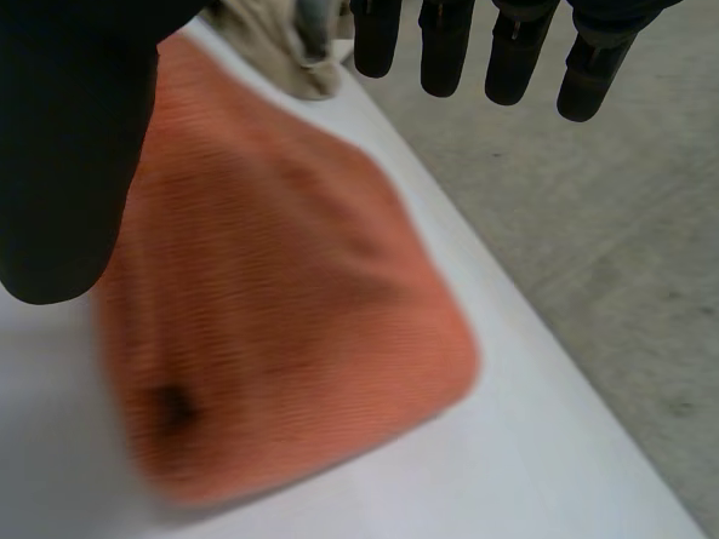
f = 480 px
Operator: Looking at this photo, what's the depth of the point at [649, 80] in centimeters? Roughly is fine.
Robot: 63 cm
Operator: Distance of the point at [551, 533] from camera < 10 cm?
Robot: no
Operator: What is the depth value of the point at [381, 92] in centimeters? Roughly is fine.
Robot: 87 cm
